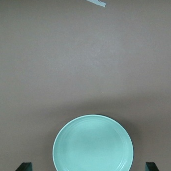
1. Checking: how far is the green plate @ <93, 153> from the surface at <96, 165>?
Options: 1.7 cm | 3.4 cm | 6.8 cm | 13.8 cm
3.4 cm
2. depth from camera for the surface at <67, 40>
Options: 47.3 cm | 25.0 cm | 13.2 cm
47.3 cm
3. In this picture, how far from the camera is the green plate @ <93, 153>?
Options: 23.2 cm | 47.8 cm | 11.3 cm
47.8 cm
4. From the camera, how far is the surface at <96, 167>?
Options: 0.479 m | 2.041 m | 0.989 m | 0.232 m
0.479 m
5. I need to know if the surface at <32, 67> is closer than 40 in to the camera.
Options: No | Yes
Yes
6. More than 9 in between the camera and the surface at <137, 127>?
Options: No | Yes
Yes
